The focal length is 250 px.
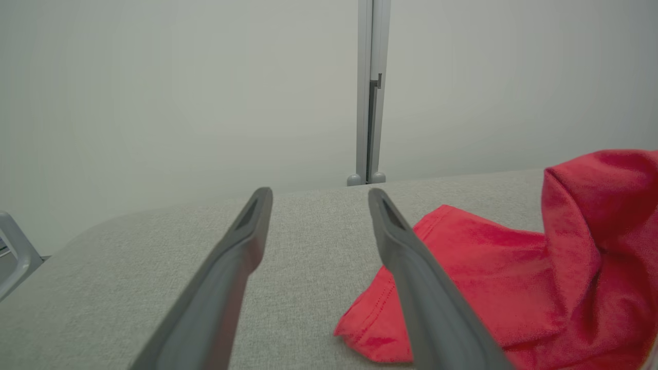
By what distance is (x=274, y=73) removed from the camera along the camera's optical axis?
0.556 m

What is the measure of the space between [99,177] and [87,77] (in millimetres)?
243

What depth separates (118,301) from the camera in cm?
23.2

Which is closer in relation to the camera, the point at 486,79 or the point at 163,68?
the point at 163,68

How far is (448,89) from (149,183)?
0.797 m

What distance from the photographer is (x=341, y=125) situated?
2.076 ft

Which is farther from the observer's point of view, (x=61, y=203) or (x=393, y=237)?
(x=61, y=203)

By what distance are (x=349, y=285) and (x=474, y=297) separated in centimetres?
10.4

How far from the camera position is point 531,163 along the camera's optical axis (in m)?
0.746

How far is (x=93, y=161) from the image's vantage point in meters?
0.592

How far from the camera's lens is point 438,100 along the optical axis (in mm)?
629

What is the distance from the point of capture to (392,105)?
623 millimetres

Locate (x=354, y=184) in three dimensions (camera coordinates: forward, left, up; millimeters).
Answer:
(708, -75, -17)

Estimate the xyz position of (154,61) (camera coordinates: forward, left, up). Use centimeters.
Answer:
(51.5, 36.5, 24.7)

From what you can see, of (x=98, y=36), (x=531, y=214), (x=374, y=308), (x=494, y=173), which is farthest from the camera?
(x=98, y=36)

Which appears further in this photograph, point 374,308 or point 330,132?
point 330,132

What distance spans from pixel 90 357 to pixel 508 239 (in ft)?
1.251

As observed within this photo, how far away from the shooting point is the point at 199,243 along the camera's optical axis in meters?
0.299

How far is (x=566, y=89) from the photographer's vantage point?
0.649 meters

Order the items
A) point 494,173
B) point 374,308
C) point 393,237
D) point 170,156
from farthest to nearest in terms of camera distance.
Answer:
point 170,156, point 494,173, point 374,308, point 393,237

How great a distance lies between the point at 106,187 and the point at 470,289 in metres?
0.810

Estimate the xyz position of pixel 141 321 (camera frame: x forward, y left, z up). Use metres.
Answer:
(0.212, 0.163, -0.125)

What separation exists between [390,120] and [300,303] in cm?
52.8
